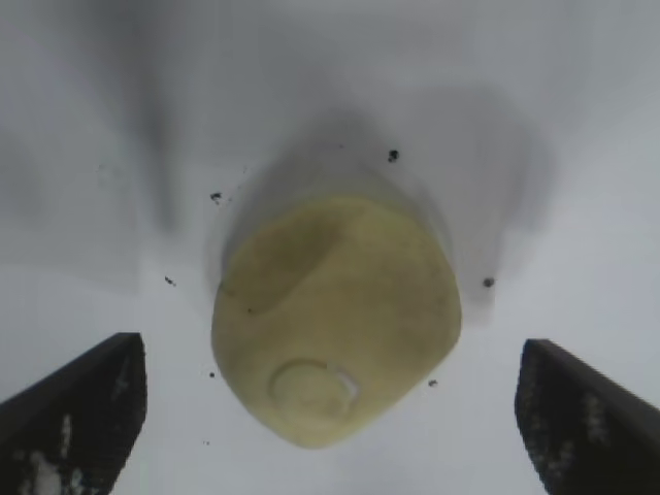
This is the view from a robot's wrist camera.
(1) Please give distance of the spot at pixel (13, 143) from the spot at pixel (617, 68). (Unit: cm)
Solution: approximately 15.1cm
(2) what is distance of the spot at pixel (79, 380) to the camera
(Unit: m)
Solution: approximately 0.094m
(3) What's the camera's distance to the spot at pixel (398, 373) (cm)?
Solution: approximately 11.5cm
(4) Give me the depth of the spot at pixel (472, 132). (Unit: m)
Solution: approximately 0.131m
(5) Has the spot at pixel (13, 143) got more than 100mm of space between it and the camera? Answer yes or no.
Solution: yes
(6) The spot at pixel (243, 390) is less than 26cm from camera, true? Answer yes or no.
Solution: yes
